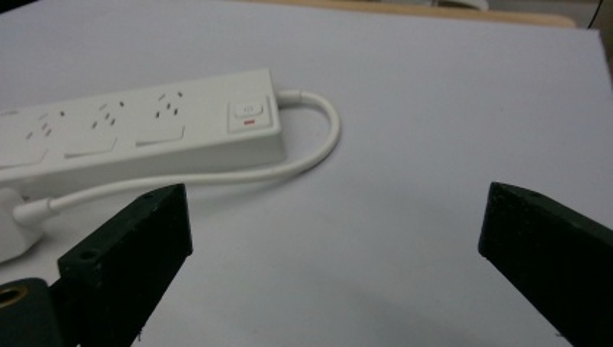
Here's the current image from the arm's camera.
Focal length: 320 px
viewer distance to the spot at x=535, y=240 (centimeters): 8
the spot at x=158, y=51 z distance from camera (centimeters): 36
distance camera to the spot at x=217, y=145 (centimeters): 19
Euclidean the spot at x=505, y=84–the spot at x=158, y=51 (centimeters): 35
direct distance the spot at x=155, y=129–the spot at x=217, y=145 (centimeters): 5
